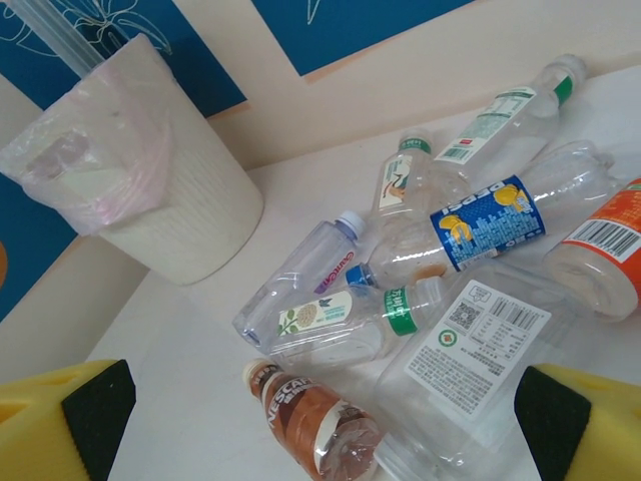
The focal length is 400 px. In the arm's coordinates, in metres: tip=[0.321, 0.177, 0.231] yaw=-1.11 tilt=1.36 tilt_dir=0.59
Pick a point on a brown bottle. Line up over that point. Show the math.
Brown bottle: at (333, 438)
Spot straight below the gripper: below the image
Error right in the image ≈ -0.089 m
Error up in the image ≈ 0.060 m
Image right, in the arm's axes = (cos(yaw), sin(yaw)) = (cos(-1.11), sin(-1.11)) = (0.445, -0.896)
Image up, in the arm's axes = (-sin(yaw), cos(yaw)) = (0.896, 0.445)
Move = error right * image right + error up * image up = -0.089 * (0.445, -0.896) + 0.060 * (0.896, 0.445) = (0.014, 0.106) m
Goal = tip + move = (0.321, 0.177) + (0.014, 0.106) = (0.335, 0.283) m
Length of the move = sqrt(0.014^2 + 0.106^2) = 0.107 m
Lined up before moving (within 0.02 m)? 0.107 >= 0.02, so no
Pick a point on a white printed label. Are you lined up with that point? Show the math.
White printed label: at (513, 100)
Spot straight below the gripper: below the image
Error right in the image ≈ 0.125 m
Error up in the image ≈ 0.329 m
Image right, in the arm's axes = (cos(yaw), sin(yaw)) = (cos(-1.11), sin(-1.11)) = (0.445, -0.896)
Image up, in the arm's axes = (-sin(yaw), cos(yaw)) = (0.896, 0.445)
Move = error right * image right + error up * image up = 0.125 * (0.445, -0.896) + 0.329 * (0.896, 0.445) = (0.350, 0.034) m
Goal = tip + move = (0.321, 0.177) + (0.350, 0.034) = (0.671, 0.211) m
Length of the move = sqrt(0.350^2 + 0.034^2) = 0.352 m
Lined up (within 0.02 m)? 0.352 >= 0.02, so no
